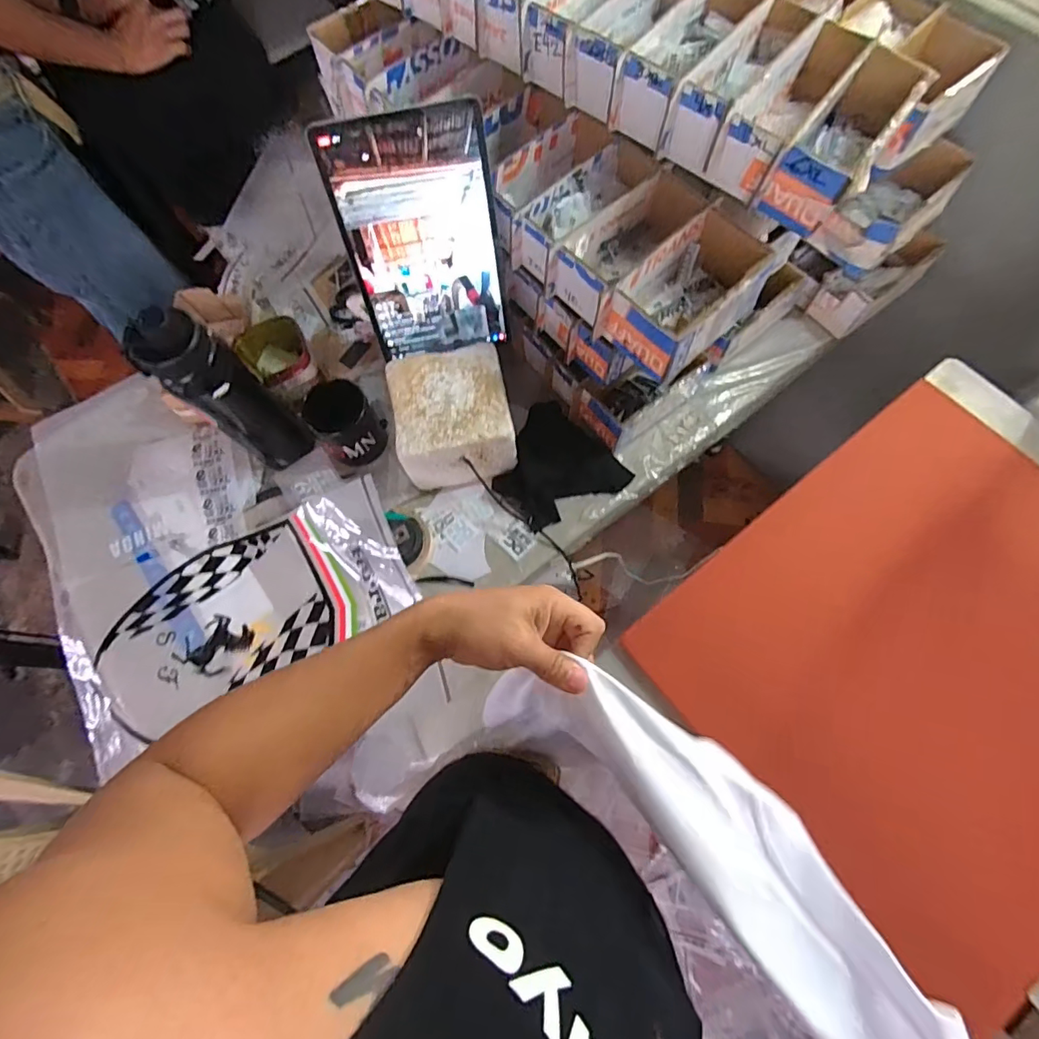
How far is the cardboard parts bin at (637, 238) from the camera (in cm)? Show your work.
Opposite edges: (680, 177), (563, 305)
Physical size: about 19.0 cm
Size in the image = sqrt((680 - 563)^2 + (305 - 177)^2) = 173 px
Focal length: about 510 px
Depth = focal length * physical size / size in the image = 510 * 19.0 / 173 = 56.0 cm
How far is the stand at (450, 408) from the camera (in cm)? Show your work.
Opposite edges: (439, 352), (462, 486)
Physical size: about 17.4 cm
Size in the image = sqrt((462 - 439)^2 + (486 - 352)^2) = 136 px
Depth = focal length * physical size / size in the image = 510 * 17.4 / 136 = 65.2 cm
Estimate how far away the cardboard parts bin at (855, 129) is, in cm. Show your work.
Opposite edges: (915, 62), (779, 225)
Physical size: about 20.7 cm
Size in the image = sqrt((915 - 779)^2 + (225 - 62)^2) = 212 px
Depth = focal length * physical size / size in the image = 510 * 20.7 / 212 = 49.8 cm
